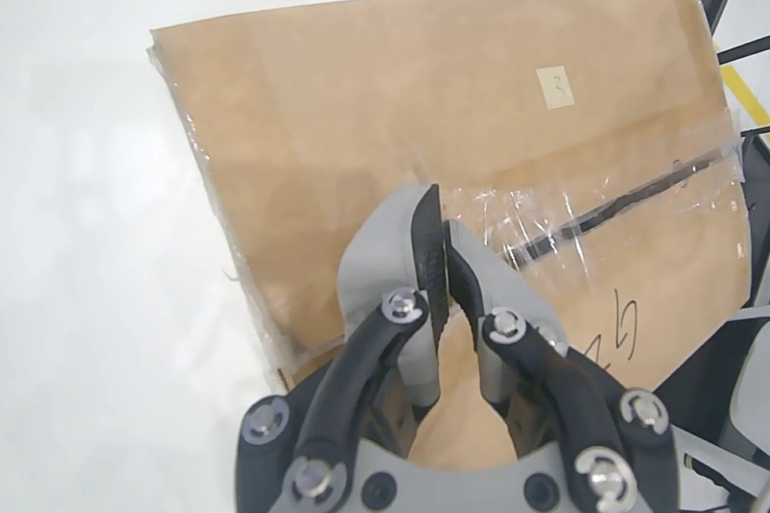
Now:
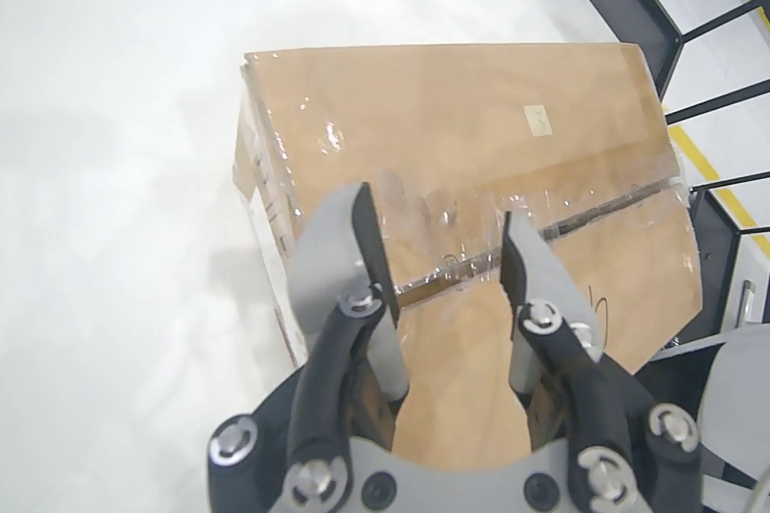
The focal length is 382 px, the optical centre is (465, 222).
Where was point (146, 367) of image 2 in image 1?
[140, 366]
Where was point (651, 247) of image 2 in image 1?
[694, 234]
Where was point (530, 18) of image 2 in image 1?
out of view
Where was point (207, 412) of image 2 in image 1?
[207, 407]
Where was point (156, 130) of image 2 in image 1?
[121, 111]
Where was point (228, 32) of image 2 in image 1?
out of view
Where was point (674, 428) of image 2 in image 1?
on the gripper
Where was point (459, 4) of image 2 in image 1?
out of view
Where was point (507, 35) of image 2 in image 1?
out of view
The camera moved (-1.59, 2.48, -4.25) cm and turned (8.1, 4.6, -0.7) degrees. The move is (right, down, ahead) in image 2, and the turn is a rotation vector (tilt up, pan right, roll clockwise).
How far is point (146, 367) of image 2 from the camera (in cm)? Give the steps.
Match in image 1: (140, 366)
Lens distortion: too large to triangulate
Estimated depth ≈ 24.9 cm
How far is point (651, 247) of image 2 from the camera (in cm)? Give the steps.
Match in image 1: (694, 234)
Lens distortion: small
With the camera's turn undone = (694, 234) rotated by (-8.1, -4.6, 0.7) degrees = (657, 290)
Parallax in y = 290 - 247 = 43 px
Pixels from centre = 290 - 222 = 68 px
Depth = (focal length × move down - pixels from centre × move ahead) / parallax = (382 × 2.48 - 68 × (-4.25)) / 43 = (947.36 - (-289)) / 43 = 1236.36 / 43 = 28.8 cm
